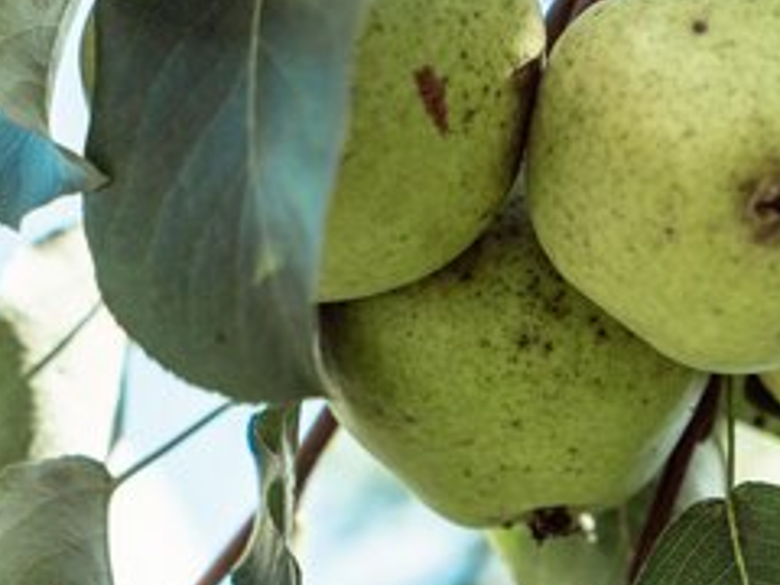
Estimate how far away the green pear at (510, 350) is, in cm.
48.3
